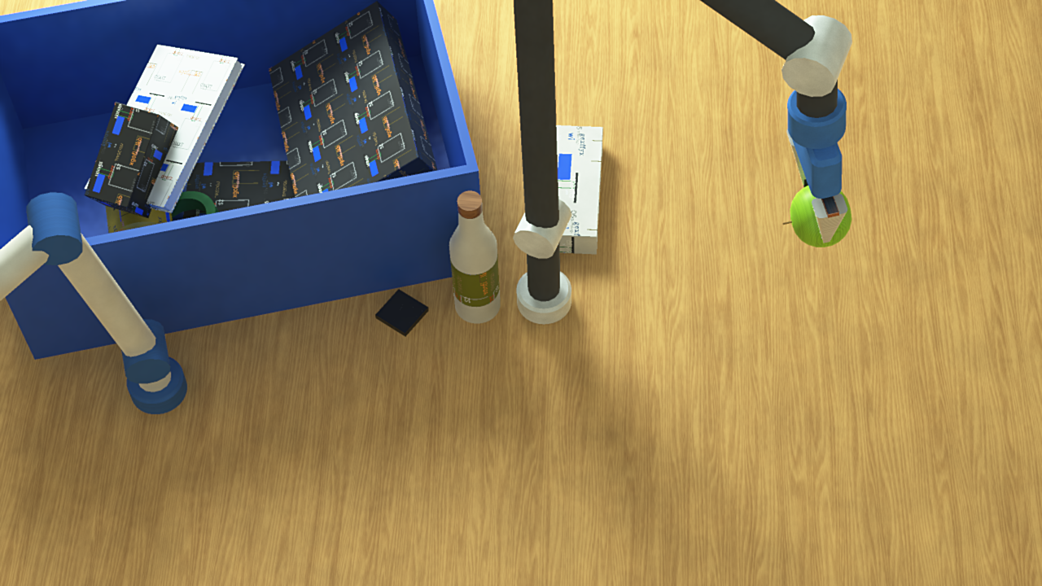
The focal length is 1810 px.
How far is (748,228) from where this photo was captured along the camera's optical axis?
2.451 metres

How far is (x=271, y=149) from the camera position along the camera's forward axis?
253.9 centimetres

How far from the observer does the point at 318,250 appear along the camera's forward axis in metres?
2.301

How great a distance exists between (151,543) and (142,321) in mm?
271

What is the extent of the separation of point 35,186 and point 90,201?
3.33 inches

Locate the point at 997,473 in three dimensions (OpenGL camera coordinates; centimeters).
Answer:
(58.8, -22.3, -224.0)

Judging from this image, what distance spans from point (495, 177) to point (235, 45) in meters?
0.407

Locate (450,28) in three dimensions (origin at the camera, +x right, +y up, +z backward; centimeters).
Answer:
(-10.3, 38.7, -265.8)

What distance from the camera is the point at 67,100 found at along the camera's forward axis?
8.339 feet

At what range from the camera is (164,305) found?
2.326m

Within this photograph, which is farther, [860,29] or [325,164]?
[860,29]

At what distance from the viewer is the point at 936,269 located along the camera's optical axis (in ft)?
7.897

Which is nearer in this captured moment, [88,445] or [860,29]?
[88,445]

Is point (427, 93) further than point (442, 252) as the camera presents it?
Yes

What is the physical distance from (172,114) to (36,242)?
1.396 ft

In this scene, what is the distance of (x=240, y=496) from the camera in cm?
224.5

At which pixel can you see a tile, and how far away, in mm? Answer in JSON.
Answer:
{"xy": [401, 312], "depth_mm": 2378}

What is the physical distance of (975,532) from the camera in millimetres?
2196
